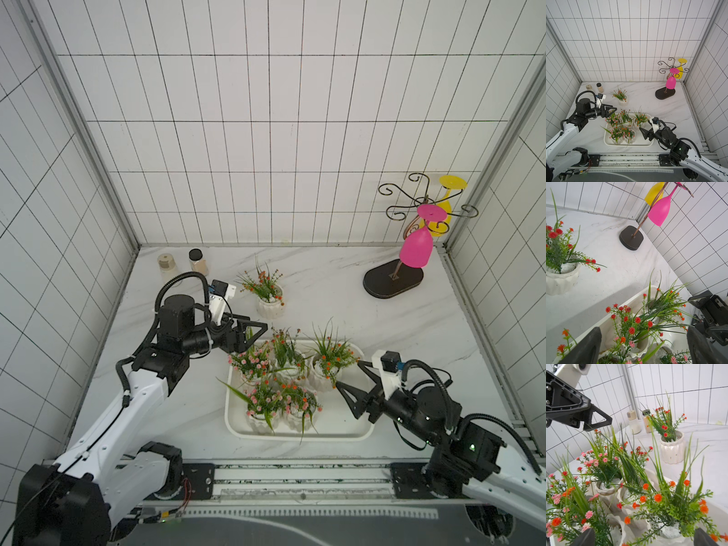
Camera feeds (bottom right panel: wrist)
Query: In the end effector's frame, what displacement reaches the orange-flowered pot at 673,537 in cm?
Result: 4 cm to the right, 8 cm down and 5 cm forward in the gripper frame.
